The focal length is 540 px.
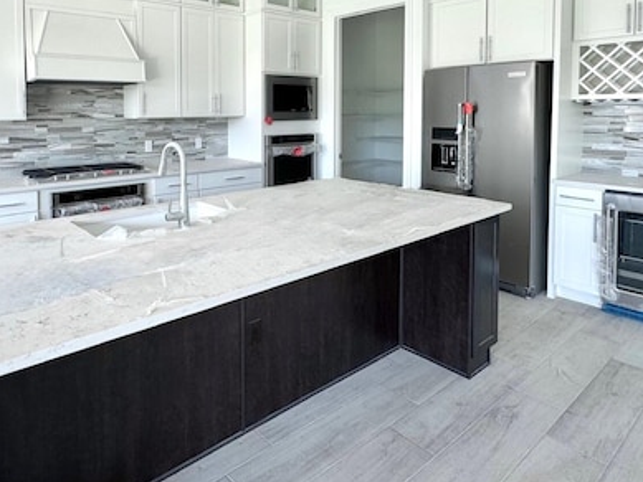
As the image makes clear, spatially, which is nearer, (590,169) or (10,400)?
(10,400)

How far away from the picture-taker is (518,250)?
3773 mm

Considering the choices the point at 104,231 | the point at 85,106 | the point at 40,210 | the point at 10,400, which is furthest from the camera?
the point at 85,106

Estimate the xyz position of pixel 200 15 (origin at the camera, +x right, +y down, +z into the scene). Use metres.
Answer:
(-0.97, -1.81, 4.13)

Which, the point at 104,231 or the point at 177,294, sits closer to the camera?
the point at 177,294

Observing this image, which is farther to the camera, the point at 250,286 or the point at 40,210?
the point at 40,210

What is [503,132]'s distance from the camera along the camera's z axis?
3.65 m

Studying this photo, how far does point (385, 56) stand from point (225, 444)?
3.97 m

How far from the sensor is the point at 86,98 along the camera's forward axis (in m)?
3.93

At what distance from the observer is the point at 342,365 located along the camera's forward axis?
2618mm

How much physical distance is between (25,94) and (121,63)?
0.66 meters

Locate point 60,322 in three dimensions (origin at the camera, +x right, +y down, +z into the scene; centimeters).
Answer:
(-55, 17, 114)

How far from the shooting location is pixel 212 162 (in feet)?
14.8

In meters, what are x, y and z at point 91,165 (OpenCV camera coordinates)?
(-1.68, -0.56, 3.86)

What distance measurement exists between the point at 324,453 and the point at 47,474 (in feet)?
3.19

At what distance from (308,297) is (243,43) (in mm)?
2927

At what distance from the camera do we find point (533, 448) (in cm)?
218

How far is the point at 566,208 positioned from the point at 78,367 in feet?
10.2

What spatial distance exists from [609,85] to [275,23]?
99.9 inches

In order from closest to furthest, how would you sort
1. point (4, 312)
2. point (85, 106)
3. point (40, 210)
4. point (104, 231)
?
point (4, 312) < point (104, 231) < point (40, 210) < point (85, 106)

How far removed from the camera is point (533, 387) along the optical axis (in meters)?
2.62

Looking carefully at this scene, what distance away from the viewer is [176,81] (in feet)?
13.4

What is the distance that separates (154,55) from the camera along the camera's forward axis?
3.92m
